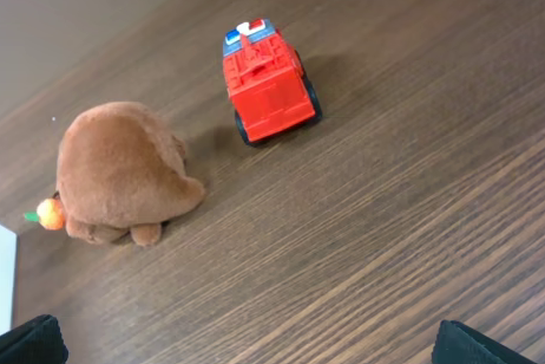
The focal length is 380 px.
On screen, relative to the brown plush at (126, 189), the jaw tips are lower.
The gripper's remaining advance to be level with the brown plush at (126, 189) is 16.1 cm.
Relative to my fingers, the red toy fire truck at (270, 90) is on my right.
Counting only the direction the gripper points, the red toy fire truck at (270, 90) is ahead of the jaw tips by 18.5 cm.
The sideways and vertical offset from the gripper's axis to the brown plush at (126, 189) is 8.2 cm to the left and 3.1 cm down.
